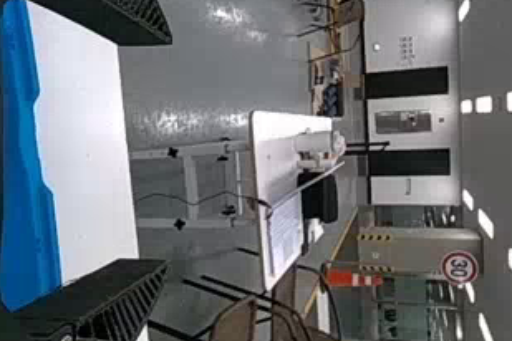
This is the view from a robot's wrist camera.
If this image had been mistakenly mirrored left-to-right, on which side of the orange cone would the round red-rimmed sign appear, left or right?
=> left
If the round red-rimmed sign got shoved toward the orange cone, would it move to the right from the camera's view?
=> no
